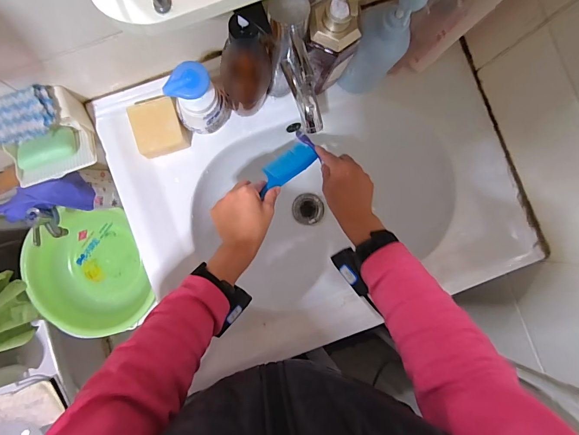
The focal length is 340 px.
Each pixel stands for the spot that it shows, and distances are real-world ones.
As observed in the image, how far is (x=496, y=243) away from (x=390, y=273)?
0.270 metres

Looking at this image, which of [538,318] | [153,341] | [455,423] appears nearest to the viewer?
[455,423]

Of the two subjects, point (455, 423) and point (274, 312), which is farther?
point (274, 312)

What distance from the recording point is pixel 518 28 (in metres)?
0.503

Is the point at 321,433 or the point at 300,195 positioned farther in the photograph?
the point at 300,195

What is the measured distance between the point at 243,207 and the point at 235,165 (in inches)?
6.91

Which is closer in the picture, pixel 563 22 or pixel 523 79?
pixel 563 22

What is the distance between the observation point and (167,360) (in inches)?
13.49

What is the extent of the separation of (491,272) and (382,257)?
0.257m

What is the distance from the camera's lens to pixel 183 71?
403 mm

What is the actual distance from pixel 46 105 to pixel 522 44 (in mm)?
649

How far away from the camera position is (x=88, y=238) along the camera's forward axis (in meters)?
0.884

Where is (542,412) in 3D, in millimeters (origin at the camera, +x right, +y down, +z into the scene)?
(202, 157, 295)

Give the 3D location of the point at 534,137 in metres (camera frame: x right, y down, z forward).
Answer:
(0.355, -0.117, 0.536)

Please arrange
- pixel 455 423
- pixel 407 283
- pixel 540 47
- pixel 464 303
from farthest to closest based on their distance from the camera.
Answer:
pixel 464 303
pixel 540 47
pixel 407 283
pixel 455 423

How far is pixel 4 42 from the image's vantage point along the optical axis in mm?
342

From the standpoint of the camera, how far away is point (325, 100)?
0.586 meters

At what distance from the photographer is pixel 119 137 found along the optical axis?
0.524m

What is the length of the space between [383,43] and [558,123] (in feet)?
0.852

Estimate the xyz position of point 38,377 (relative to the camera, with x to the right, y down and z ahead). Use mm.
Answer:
(-675, 428, 870)

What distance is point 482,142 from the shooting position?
585 mm

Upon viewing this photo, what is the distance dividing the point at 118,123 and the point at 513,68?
60.0 centimetres

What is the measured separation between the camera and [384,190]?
735mm
